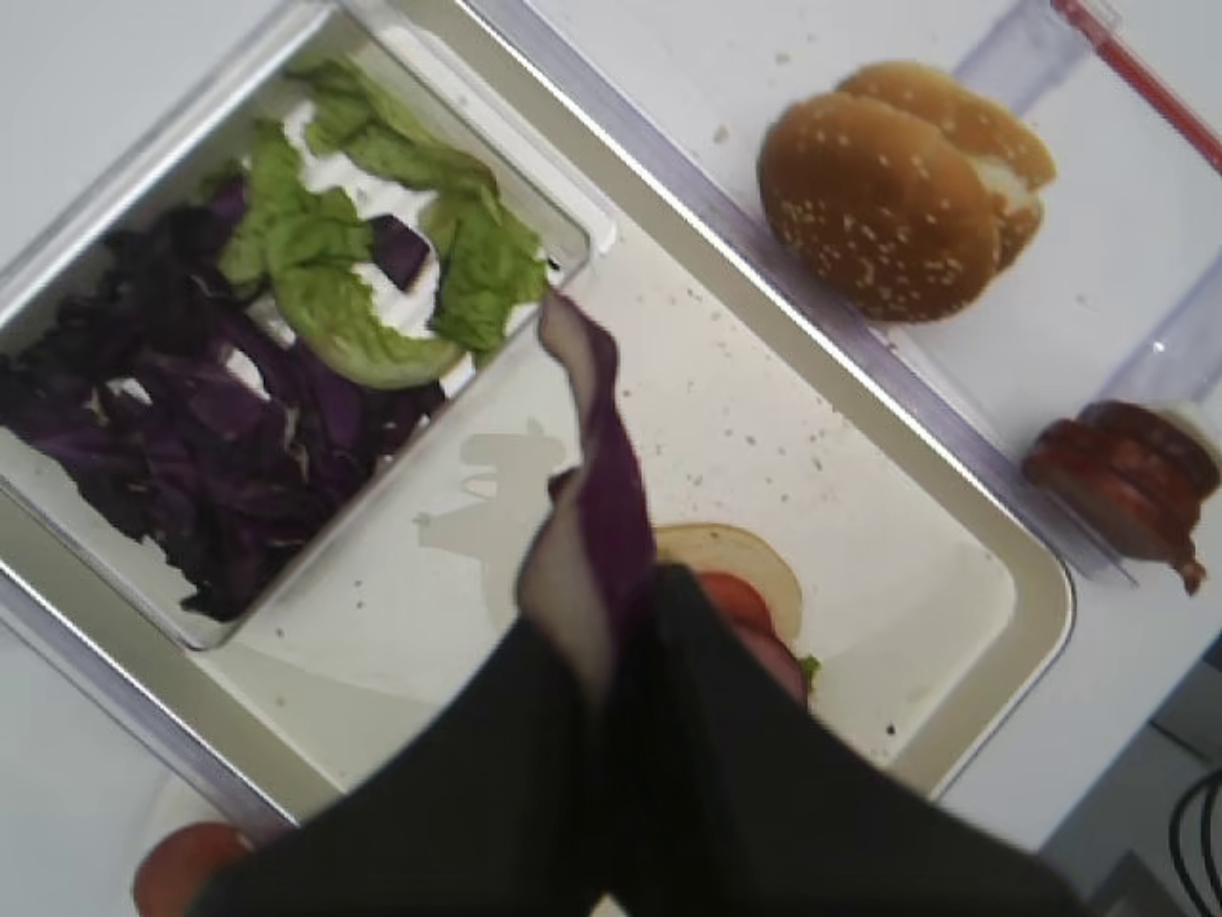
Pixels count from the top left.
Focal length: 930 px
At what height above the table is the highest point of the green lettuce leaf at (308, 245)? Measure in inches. 0.9 inches
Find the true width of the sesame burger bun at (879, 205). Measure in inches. 3.4 inches
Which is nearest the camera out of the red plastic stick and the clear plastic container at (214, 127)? the clear plastic container
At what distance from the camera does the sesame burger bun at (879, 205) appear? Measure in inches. 11.5 inches
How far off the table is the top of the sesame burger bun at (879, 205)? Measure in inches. 3.7 inches
